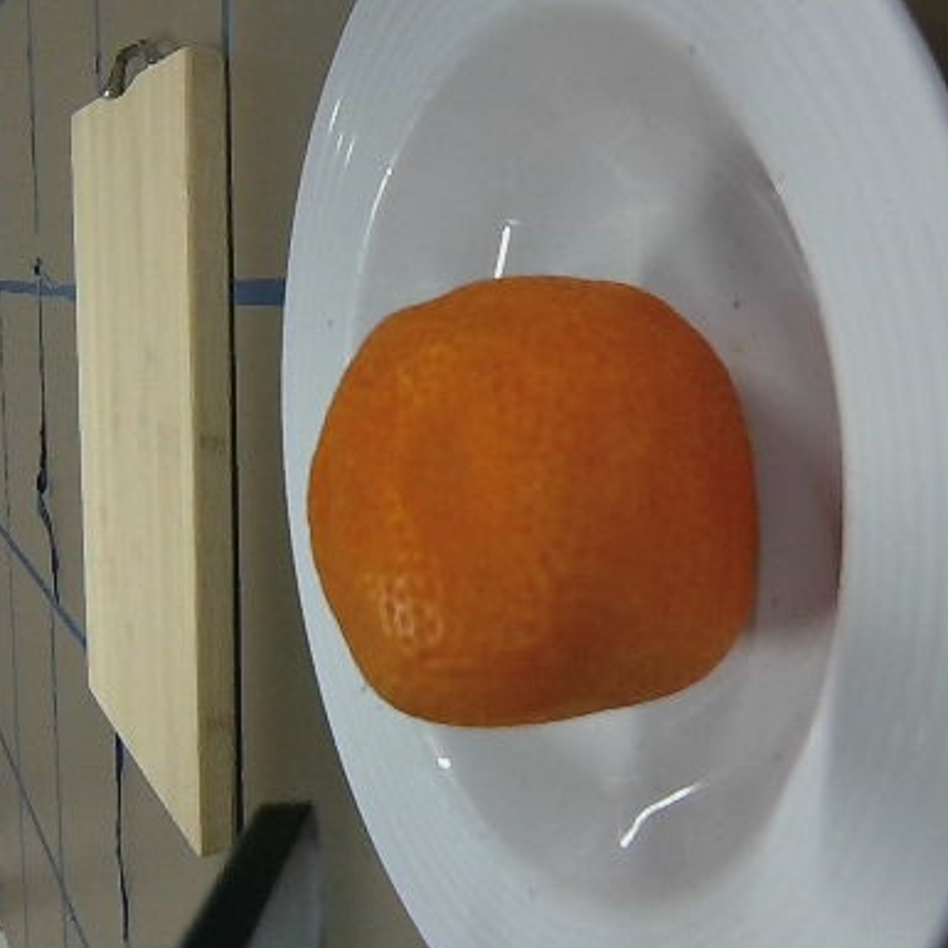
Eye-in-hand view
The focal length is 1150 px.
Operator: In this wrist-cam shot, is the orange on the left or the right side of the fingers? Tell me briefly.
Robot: I'd say left.
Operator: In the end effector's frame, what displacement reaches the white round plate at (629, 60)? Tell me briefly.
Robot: About 0.1 inches left, 4.4 inches up and 1.7 inches forward.
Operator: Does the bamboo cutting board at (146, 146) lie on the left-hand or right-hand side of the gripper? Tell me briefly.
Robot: Left, that's it.
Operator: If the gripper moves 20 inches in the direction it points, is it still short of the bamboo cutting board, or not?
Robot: no
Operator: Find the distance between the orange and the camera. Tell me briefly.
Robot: Roughly 6.1 inches.
